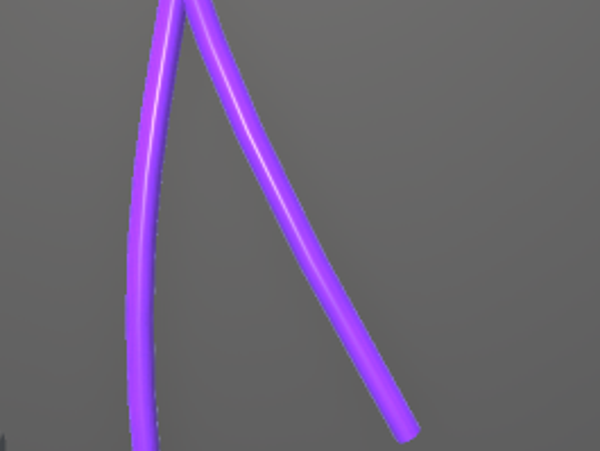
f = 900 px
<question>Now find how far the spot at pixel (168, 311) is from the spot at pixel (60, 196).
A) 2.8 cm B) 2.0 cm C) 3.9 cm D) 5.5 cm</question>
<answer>C</answer>
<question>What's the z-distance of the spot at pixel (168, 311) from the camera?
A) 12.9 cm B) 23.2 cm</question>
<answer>B</answer>
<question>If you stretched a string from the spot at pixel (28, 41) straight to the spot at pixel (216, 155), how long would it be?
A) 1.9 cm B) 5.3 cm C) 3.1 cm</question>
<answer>B</answer>
